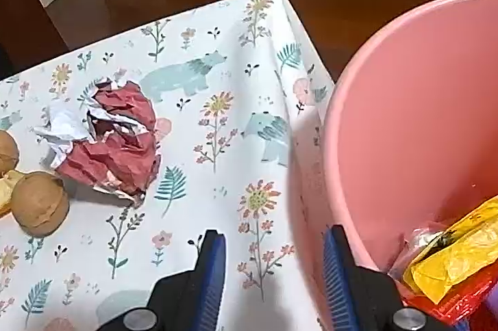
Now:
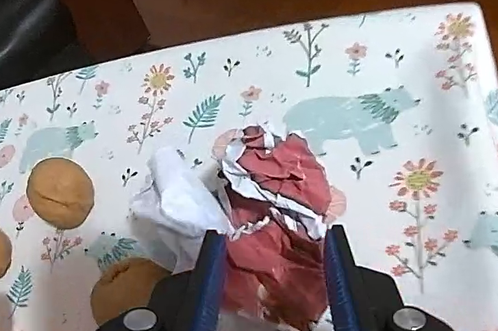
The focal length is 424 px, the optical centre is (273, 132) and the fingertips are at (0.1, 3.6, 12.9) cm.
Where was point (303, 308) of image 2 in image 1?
[131, 178]
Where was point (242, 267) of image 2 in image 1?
[94, 156]
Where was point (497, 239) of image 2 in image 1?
[262, 127]
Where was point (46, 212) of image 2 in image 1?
out of view
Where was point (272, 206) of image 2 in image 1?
[114, 122]
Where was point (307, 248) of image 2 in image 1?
[133, 142]
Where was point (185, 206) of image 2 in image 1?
[64, 128]
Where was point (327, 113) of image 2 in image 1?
[166, 76]
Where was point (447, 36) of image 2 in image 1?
[251, 12]
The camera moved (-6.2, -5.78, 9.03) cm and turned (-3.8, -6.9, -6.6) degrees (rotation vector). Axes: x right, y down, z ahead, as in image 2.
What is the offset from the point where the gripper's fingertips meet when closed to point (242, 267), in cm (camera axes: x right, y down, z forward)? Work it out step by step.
Match in image 1: (94, 156)
Lens distortion: noticeable, but triangulation still works here
With the camera's turn undone = (94, 156) rotated by (3.8, 6.9, 6.6) degrees = (152, 110)
Disparity in y = 110 - 267 = -157 px
Pixels from centre = 110 - 132 = -22 px
Depth = (focal length * move down - pixels from centre * move ahead) / disparity = (424 * (-5.78) - (-22) * 9.03) / (-157) = (-2450.72 - (-198.66)) / (-157) = -2252.06 / (-157) = 14.3 cm
Right of the camera ≈ -1.1 cm
Down from the camera ≈ 4.7 cm
From the fingertips = (right, down, depth) - fingertips = (-1.1, 4.7, 14.3) - (0.1, 3.6, 12.9) = (-1.2, 1.1, 1.4) cm
Is that point where the fingertips would close? maybe
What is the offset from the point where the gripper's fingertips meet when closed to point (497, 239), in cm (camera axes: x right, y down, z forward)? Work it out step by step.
Match in image 1: (262, 127)
Lens distortion: too large to triangulate
Depth by eye ≈ 14.2 cm
Right of the camera ≈ 8.6 cm
Down from the camera ≈ 4.1 cm
From the fingertips = (right, down, depth) - fingertips = (8.6, 4.1, 14.2) - (0.1, 3.6, 12.9) = (8.5, 0.5, 1.3) cm
Is that point where the fingertips would close? no
